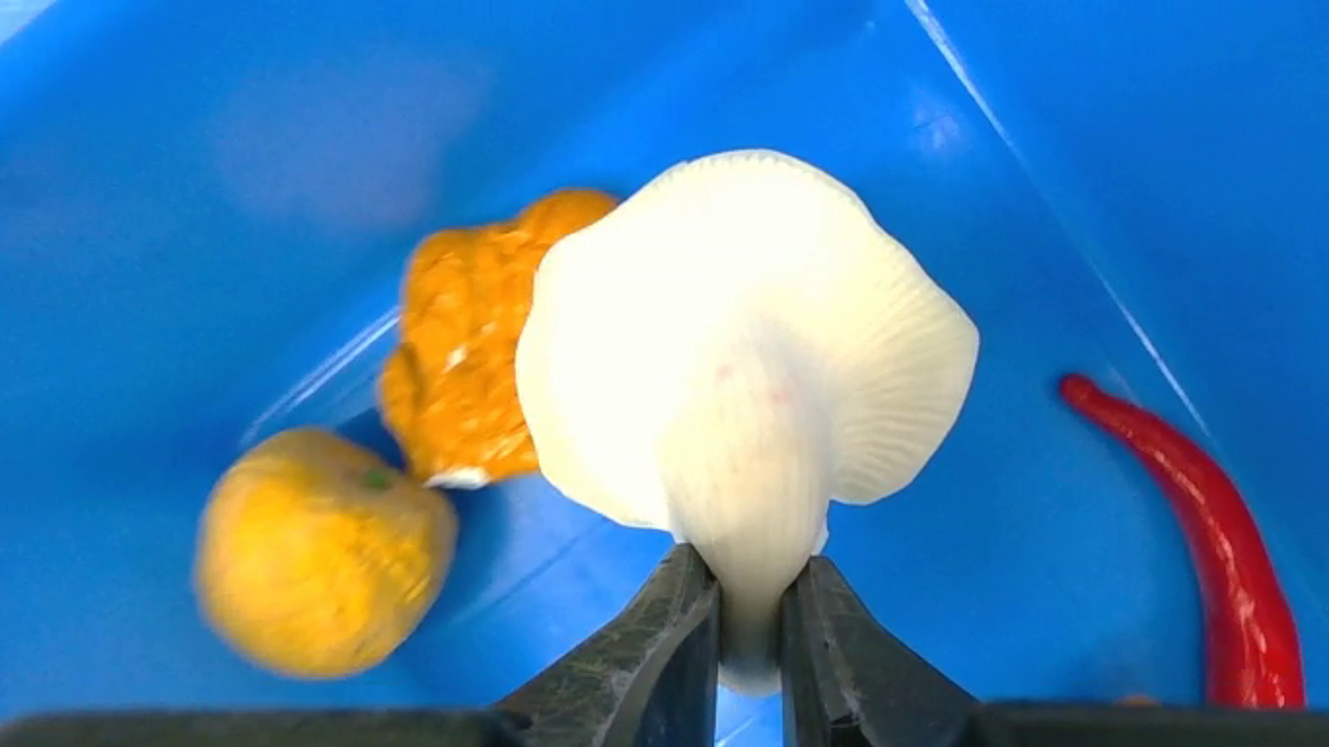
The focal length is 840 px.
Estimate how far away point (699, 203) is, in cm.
14.0
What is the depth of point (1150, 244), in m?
0.222
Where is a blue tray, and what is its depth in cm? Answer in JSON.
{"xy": [1238, 199], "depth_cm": 18.6}
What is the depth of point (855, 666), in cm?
9.1
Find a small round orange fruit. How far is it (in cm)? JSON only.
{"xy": [327, 535], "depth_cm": 19.3}
